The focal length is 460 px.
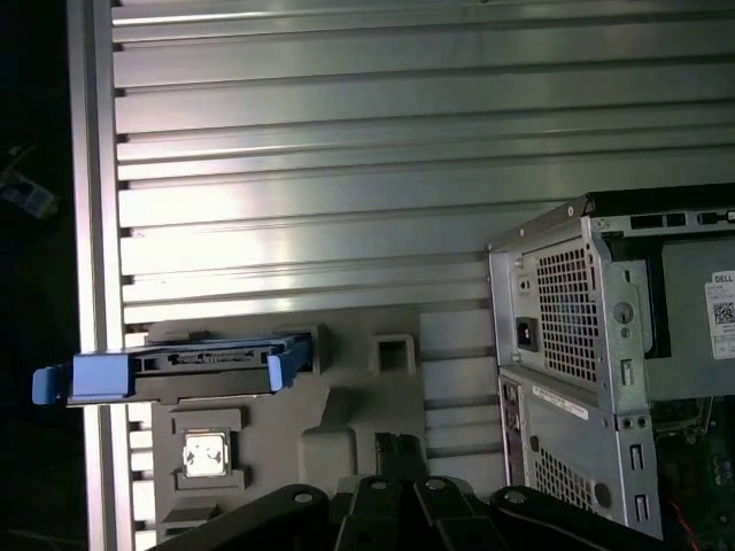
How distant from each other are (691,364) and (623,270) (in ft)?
0.206

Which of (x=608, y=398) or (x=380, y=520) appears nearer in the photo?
(x=380, y=520)

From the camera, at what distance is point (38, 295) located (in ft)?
3.818

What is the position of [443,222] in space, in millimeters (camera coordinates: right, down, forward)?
(64, -50, 380)

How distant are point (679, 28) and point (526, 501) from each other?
0.461m

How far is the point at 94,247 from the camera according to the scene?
0.372m

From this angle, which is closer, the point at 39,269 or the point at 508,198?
the point at 508,198

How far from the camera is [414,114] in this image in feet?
1.260

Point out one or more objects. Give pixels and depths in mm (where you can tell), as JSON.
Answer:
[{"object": "small chip", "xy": [208, 451], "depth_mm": 346}, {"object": "grey fixture tray", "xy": [356, 418]}, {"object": "disk", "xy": [172, 373], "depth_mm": 218}]

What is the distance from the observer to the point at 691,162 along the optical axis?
15.29 inches

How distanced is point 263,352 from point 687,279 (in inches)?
8.29

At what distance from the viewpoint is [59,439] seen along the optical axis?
3.795ft

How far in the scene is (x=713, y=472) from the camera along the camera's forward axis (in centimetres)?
35.8

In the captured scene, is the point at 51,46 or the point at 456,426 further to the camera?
the point at 51,46

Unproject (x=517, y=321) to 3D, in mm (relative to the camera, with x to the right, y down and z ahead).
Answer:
(115, 31, 349)

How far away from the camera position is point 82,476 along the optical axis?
1.158m

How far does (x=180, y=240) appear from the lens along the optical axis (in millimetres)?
374

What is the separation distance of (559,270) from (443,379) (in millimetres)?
140
